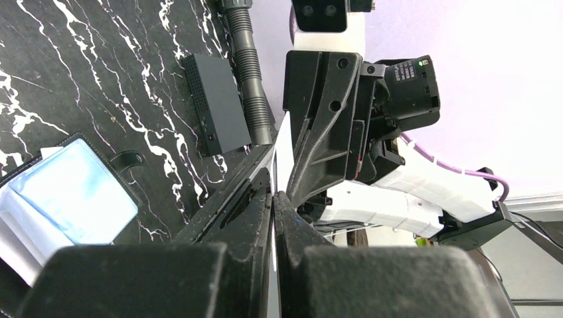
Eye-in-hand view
axial distance tip to the wallet near (71, 203): 2.0 inches
the wallet near (71, 203) left/right from fingers: left: 7.1 inches
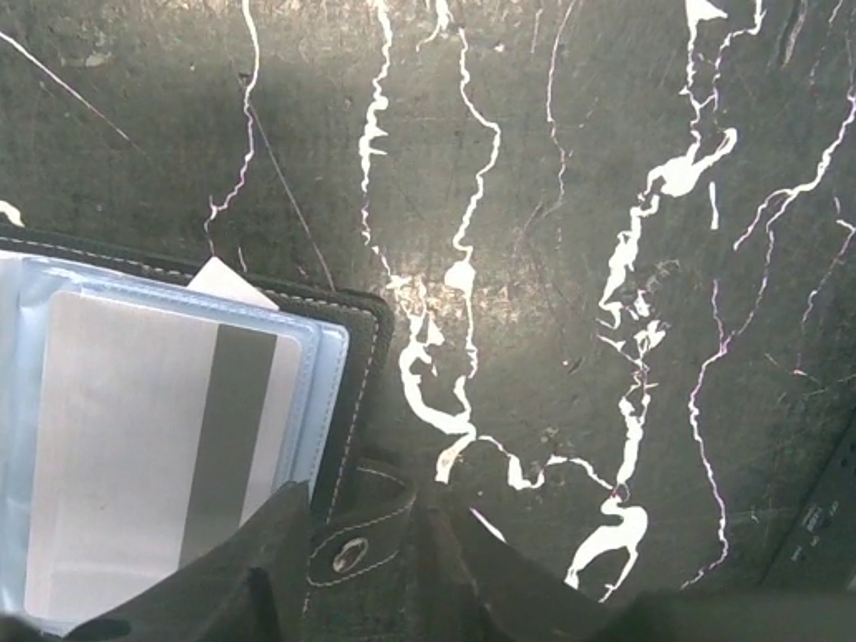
axial distance tip to the thin silver credit card near (166, 390): 1.0 inches
the thin silver credit card near (166, 390) left/right from fingers: left: 1.7 inches
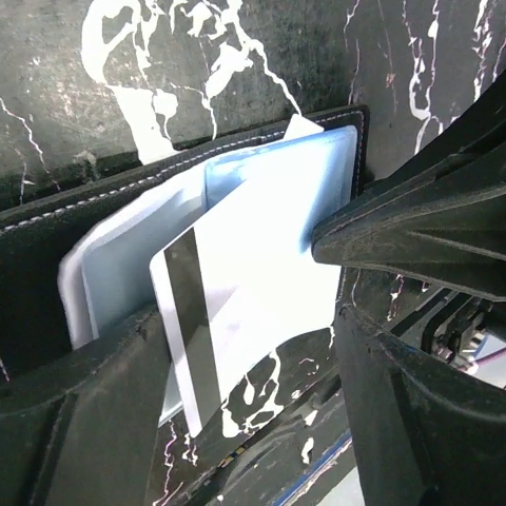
axial distance tip to the white credit card near (244, 287): 0.6 inches
